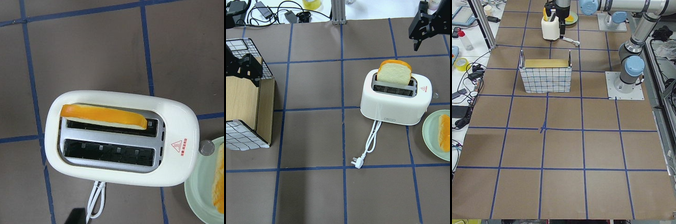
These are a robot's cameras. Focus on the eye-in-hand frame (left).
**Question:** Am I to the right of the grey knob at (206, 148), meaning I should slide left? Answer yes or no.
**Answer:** No.

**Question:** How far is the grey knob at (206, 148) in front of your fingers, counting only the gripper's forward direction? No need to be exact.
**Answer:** 8 in.

